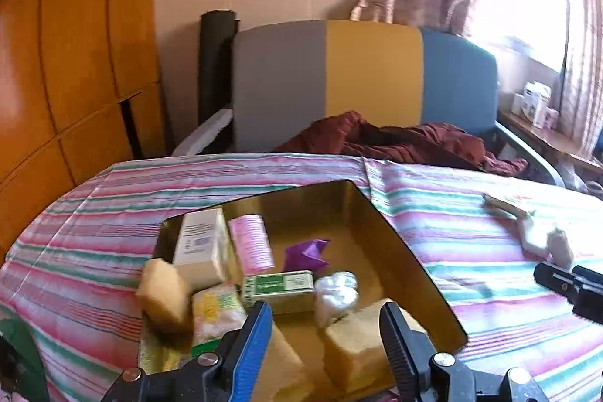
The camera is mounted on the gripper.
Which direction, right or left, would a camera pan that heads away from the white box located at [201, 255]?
Right.
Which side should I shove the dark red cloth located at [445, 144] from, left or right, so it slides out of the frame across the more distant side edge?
Right.
